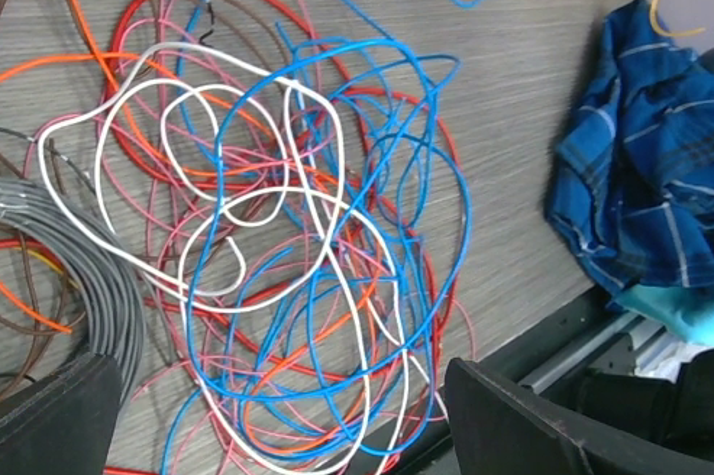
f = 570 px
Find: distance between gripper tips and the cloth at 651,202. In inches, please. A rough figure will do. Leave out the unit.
17

